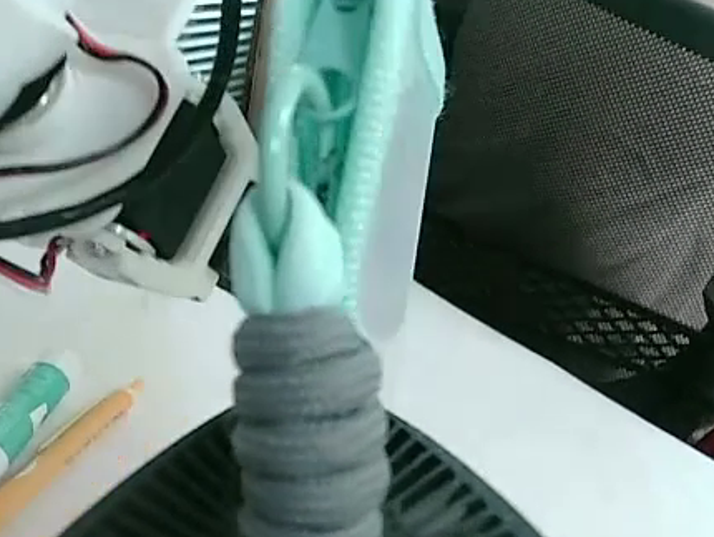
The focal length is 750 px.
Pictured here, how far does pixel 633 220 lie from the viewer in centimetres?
70.4

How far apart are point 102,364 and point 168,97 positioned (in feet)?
0.621

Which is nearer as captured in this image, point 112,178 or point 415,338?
point 112,178

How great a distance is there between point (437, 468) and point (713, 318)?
0.682 metres

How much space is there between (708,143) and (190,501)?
0.637m

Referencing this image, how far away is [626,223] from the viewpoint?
70.7 centimetres

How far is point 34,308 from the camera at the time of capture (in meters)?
0.382

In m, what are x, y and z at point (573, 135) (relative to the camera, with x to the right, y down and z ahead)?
(0.198, -0.121, 0.695)

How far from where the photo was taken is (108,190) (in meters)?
0.218

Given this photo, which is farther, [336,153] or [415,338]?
[415,338]

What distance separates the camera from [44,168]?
0.214 meters

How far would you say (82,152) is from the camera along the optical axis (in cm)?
21.5

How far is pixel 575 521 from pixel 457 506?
0.333m

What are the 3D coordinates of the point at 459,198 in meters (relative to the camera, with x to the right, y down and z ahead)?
(0.108, -0.074, 0.795)

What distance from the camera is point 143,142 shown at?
0.722ft

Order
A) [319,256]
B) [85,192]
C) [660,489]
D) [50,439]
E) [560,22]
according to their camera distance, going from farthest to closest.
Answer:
[560,22]
[660,489]
[50,439]
[85,192]
[319,256]

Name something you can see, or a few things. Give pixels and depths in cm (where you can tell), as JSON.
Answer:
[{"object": "black mesh chair", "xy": [598, 165]}, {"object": "pouch", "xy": [349, 82], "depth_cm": 11.1}]

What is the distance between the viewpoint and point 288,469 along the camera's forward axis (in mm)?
93
